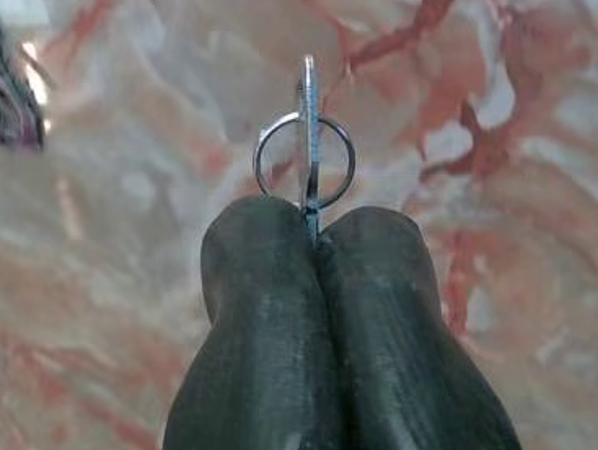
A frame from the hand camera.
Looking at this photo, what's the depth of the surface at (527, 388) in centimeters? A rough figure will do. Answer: 44 centimeters.
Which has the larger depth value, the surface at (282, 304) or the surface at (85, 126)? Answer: The surface at (85, 126).
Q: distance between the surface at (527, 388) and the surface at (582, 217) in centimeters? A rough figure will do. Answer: 13 centimeters.
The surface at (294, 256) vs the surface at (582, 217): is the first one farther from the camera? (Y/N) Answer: N.
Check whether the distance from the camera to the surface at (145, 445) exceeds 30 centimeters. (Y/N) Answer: Y.
